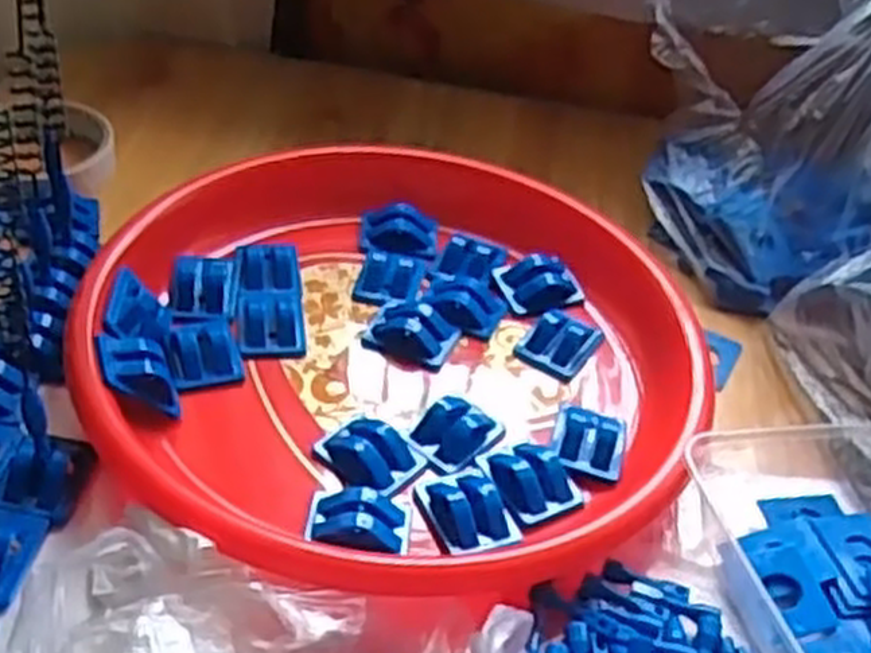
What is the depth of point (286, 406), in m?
0.498
